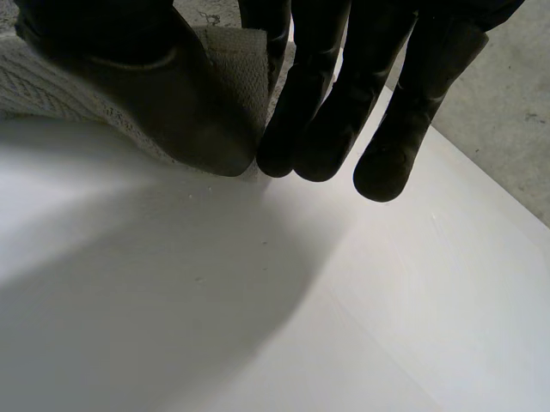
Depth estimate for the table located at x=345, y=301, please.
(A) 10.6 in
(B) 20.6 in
(A)
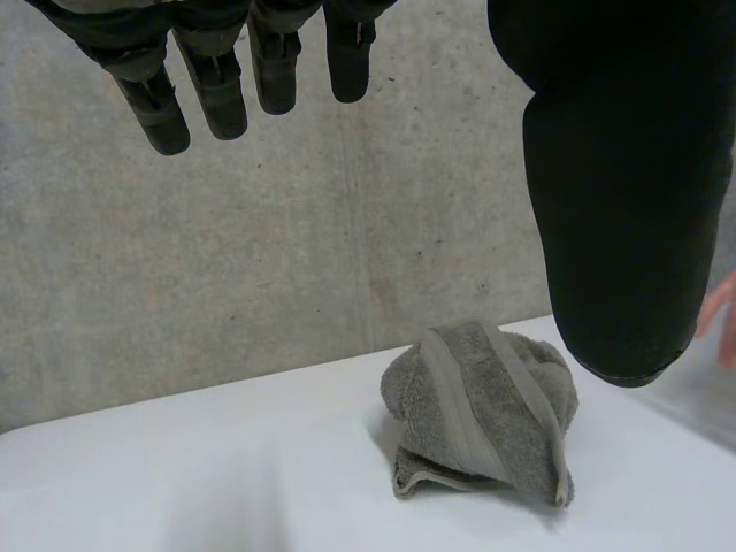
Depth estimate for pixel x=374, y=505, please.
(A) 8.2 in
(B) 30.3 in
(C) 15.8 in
(C)
